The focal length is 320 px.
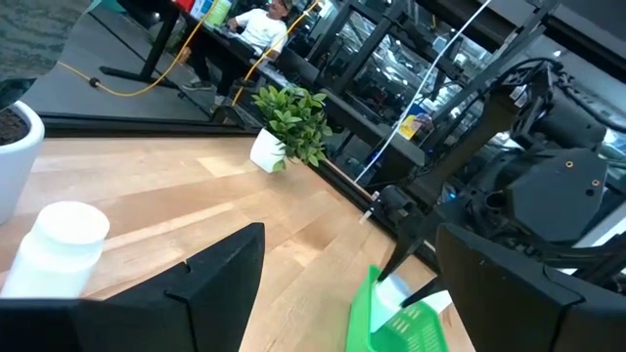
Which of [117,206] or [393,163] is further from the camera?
[393,163]

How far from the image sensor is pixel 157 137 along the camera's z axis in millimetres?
477

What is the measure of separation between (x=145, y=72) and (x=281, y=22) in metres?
1.509

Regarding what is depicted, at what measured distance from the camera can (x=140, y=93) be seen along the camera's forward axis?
111.86 inches

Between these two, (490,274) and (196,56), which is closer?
(490,274)

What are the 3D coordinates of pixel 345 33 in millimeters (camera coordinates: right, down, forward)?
(315, -1543, 3339)

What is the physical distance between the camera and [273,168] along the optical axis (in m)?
0.602

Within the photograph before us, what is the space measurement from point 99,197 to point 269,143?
31.8cm

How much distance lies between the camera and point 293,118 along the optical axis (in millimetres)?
564

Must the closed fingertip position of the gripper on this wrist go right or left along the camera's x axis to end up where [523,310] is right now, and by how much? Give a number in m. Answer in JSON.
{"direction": "right", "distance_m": 0.031}

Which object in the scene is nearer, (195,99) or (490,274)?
(490,274)

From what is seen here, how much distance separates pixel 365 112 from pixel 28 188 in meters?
1.115

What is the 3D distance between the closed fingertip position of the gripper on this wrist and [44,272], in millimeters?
185

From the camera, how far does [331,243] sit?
537mm

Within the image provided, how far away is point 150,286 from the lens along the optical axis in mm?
63

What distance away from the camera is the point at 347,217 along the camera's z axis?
0.684m

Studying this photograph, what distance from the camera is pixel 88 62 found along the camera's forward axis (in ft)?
8.883

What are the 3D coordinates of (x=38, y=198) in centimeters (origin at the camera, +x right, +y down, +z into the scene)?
(-23.8, 1.6, 26.9)

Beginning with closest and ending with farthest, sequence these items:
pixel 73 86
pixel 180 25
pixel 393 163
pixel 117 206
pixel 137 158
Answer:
pixel 117 206
pixel 137 158
pixel 393 163
pixel 73 86
pixel 180 25

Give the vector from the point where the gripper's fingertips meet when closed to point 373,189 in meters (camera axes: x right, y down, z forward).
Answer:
(0.197, 0.017, 1.042)

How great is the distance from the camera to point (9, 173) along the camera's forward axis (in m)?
0.204

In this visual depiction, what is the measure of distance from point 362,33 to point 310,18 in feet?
1.965

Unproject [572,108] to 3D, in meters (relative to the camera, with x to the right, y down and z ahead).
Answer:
(0.269, -0.075, 0.328)

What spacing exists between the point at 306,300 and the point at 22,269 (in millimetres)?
266

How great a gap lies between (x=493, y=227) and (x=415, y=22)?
1.097 m

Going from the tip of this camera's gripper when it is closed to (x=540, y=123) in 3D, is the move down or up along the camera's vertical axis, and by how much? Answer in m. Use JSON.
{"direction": "up", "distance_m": 0.077}

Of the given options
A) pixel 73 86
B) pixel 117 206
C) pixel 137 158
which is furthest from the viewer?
pixel 73 86
